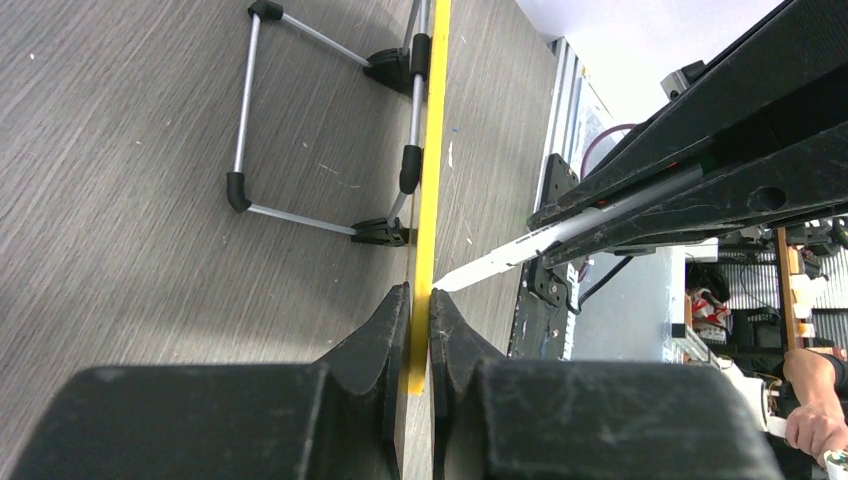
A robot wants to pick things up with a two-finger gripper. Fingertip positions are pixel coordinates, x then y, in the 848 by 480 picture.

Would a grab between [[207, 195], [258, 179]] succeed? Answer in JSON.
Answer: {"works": true}

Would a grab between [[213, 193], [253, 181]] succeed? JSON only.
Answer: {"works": true}

